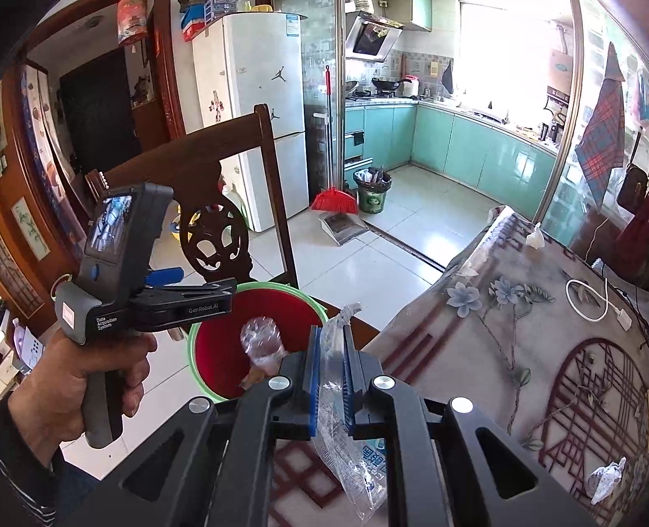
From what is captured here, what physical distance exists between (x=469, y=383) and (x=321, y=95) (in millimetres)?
1696

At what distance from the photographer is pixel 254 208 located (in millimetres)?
1582

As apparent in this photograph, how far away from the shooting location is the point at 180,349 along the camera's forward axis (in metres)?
1.065

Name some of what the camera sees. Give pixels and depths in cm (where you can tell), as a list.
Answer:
- bottle [261,339]
- table [513,337]: 27.3 cm
- crumpled clear plastic bag [352,452]
- bin [199,337]: 39.3 cm

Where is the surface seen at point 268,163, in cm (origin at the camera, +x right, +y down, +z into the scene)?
(-13.0, -23.4, 55.1)

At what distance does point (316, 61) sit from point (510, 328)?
1.708 meters

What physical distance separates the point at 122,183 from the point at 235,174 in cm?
124.2

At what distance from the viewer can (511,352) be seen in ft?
0.840

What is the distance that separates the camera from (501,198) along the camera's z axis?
2.027 meters

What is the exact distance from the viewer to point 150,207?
0.437ft

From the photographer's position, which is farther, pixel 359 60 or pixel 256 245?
pixel 359 60

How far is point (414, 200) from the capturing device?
79.62 inches

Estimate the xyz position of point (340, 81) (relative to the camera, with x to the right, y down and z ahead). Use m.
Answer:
(0.092, -1.077, 1.220)

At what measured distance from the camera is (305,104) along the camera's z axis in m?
1.502

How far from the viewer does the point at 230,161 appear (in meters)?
1.449

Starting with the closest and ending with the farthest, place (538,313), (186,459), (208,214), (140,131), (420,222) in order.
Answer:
(186,459)
(538,313)
(208,214)
(420,222)
(140,131)

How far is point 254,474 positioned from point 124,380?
0.174 metres

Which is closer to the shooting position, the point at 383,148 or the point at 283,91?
the point at 283,91
